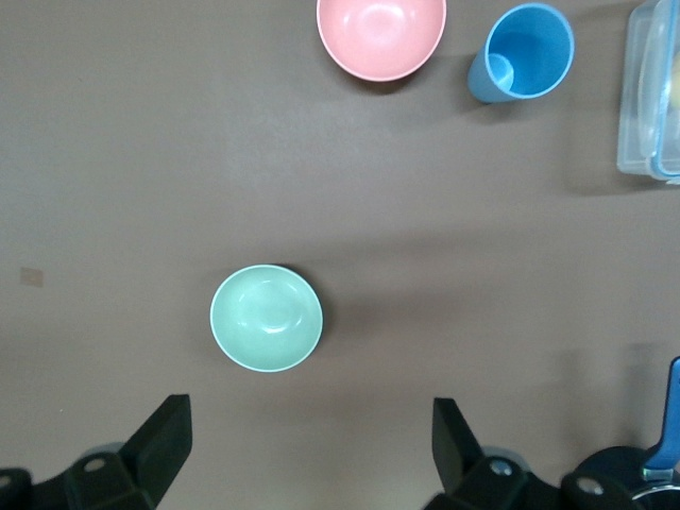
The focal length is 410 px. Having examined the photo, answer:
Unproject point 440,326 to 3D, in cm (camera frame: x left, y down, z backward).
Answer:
(-13.0, 9.3, -54.7)

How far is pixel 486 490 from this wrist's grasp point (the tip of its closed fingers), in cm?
8.2

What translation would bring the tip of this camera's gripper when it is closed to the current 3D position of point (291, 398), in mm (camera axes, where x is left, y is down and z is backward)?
(60, 138, -405)

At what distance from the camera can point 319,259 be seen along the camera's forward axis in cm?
53.3

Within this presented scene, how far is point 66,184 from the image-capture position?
517 millimetres

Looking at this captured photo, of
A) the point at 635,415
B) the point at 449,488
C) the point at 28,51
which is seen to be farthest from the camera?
the point at 635,415

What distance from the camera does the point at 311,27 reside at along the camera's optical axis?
482mm

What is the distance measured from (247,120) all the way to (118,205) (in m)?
0.198

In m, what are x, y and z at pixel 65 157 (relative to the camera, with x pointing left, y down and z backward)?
(0.348, -0.124, -0.511)

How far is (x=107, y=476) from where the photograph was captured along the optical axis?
10.1 centimetres

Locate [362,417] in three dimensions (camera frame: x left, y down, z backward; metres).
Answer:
(-0.028, 0.224, -0.572)

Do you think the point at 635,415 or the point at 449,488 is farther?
the point at 635,415

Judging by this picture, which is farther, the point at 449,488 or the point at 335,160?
the point at 335,160

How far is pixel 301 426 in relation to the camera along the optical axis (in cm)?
57.7

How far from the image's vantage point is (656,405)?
22.23 inches

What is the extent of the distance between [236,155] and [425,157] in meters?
0.234

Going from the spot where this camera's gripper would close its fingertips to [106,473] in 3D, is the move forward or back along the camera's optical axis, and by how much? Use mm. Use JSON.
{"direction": "back", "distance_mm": 61}

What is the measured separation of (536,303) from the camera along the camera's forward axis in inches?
21.25

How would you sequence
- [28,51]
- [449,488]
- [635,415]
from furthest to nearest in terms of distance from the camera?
[635,415] → [28,51] → [449,488]

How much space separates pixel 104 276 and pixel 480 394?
0.531 metres

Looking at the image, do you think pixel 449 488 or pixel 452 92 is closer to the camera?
pixel 449 488

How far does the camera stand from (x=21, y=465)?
591 mm

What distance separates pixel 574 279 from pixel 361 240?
283 millimetres

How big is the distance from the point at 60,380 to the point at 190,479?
231 mm

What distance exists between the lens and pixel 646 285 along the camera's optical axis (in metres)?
0.534

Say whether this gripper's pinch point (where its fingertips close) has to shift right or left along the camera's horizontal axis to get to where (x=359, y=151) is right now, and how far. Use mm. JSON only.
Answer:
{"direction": "right", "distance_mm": 32}

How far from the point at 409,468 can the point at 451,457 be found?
1.736ft
